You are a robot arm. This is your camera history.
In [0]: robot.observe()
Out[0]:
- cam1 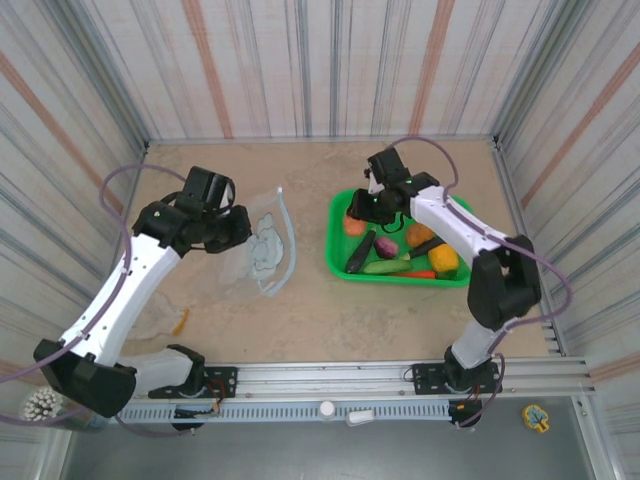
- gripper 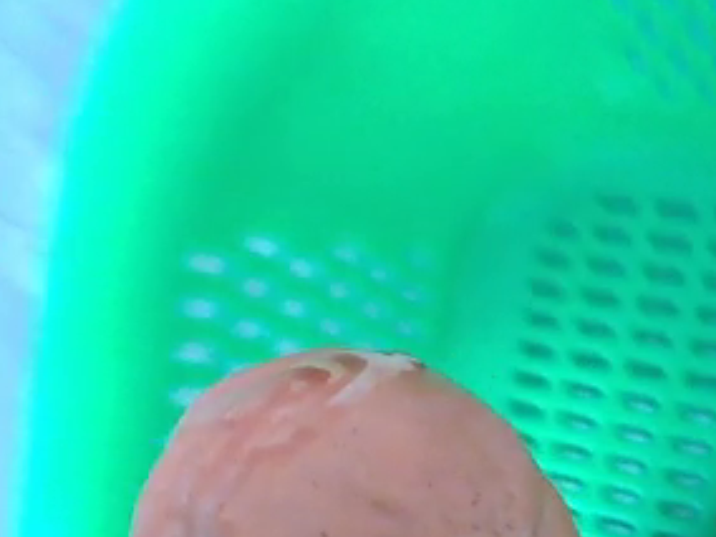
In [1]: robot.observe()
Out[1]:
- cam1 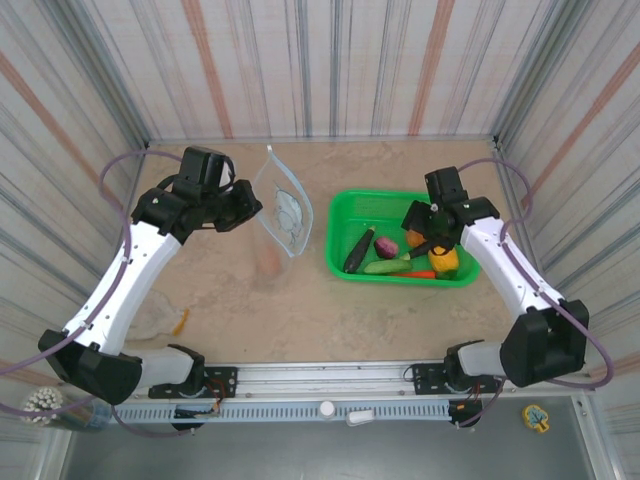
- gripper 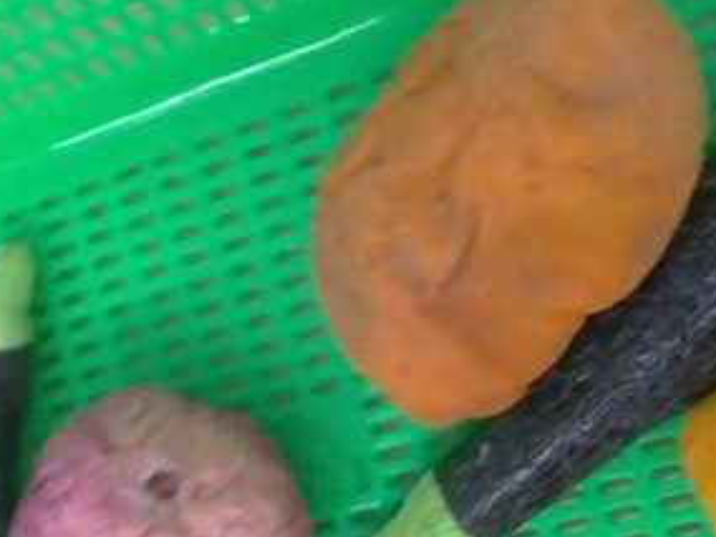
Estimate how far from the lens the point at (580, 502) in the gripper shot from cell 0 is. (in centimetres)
21.0

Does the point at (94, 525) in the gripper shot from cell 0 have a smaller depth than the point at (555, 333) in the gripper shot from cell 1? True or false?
true

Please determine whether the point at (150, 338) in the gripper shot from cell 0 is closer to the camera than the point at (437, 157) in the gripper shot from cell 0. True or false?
true

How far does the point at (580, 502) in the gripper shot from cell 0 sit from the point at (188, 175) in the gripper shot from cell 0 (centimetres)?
11.4

